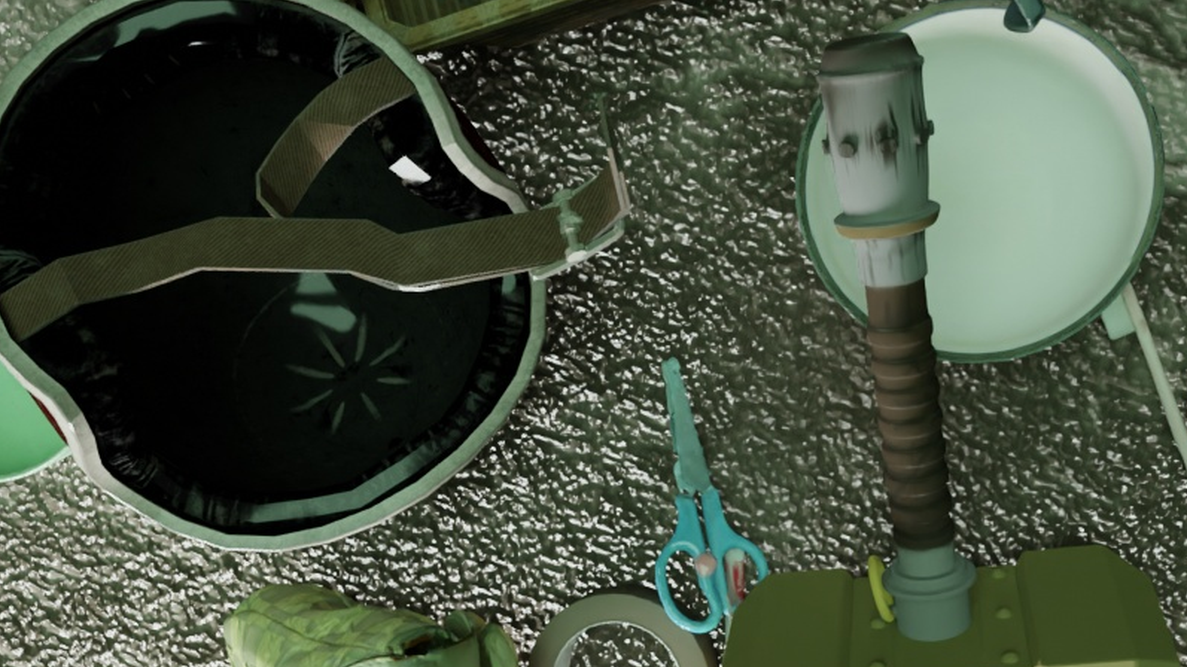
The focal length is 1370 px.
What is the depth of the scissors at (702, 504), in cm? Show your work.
Edges: (662, 363), (759, 582)
Actual size parallel to the image plane ~ 11.7 cm
Size in pixels = sqrt((759 - 662)**2 + (582 - 363)**2) = 240 px
Distance = focal length * actual size / size in pixels = 1370 * 11.7 / 240 = 66.8 cm
